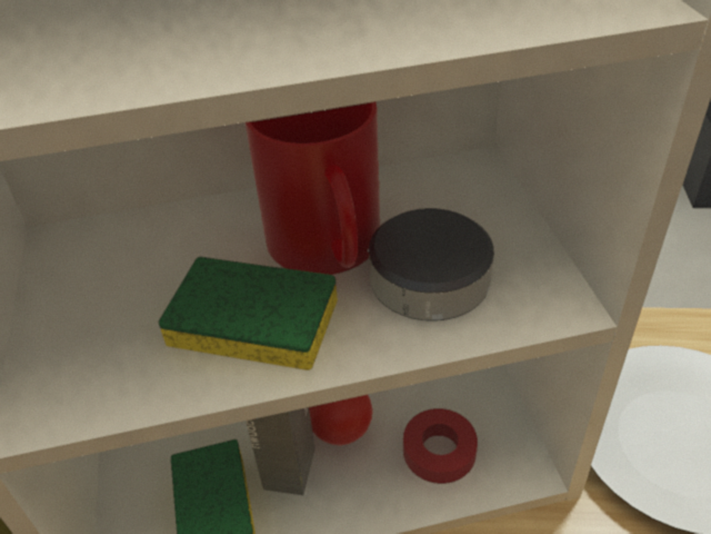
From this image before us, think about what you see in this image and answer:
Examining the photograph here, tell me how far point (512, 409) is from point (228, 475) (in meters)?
0.268

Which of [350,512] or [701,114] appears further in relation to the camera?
[350,512]

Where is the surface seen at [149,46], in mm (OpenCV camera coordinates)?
(-96, -103, 337)

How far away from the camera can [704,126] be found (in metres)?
2.111

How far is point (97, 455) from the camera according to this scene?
0.657 m

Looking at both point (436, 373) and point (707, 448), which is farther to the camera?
point (707, 448)

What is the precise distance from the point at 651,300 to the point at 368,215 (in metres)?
1.631

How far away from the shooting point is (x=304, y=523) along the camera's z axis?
0.605 m

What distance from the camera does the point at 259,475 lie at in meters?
0.640

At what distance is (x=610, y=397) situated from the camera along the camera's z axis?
20.82 inches

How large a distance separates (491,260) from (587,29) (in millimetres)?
182

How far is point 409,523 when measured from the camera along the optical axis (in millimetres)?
601

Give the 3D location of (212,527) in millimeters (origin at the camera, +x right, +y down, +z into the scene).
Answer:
(-113, 206, 569)

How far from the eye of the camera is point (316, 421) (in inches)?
24.84

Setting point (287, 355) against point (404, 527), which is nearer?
point (287, 355)

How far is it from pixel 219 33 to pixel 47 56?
0.080 meters

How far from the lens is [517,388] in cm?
69.5
